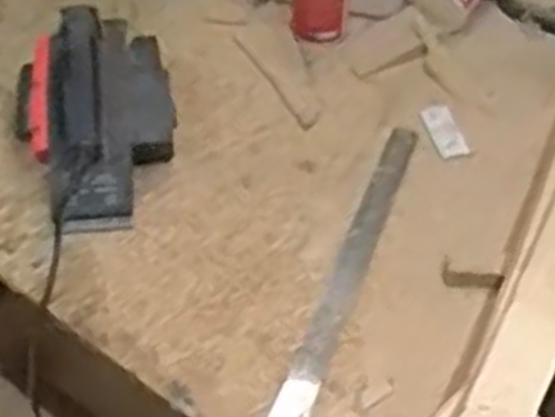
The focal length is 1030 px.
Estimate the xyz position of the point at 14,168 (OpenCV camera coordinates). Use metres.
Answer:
(-0.261, -0.040, 1.030)

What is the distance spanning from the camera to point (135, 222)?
0.990m

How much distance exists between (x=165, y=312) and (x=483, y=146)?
1.253 feet

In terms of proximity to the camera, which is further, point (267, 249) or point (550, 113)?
point (550, 113)

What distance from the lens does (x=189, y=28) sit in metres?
1.194

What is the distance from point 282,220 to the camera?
1008mm

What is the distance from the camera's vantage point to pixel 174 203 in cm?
101.5

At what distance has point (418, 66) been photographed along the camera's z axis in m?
1.151

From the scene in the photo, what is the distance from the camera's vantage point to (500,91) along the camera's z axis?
1.134m

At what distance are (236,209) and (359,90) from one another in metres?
0.222

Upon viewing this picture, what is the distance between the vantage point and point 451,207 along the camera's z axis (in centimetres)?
101.6

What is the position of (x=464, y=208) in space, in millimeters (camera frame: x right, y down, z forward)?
(185, 0, 1012)

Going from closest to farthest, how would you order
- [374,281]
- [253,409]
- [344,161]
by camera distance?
[253,409], [374,281], [344,161]

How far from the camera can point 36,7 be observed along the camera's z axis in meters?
1.177

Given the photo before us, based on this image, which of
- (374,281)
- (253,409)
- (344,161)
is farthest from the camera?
(344,161)

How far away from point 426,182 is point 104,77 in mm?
338

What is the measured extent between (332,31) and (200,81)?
0.165 meters

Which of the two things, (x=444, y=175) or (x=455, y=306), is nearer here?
(x=455, y=306)

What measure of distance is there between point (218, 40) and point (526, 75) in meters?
0.353

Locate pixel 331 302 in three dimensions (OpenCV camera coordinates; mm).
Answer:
(49, 85, 942)

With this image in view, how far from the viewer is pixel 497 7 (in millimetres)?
1224

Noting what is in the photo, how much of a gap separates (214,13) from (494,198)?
0.415 metres

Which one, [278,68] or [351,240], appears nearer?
[351,240]
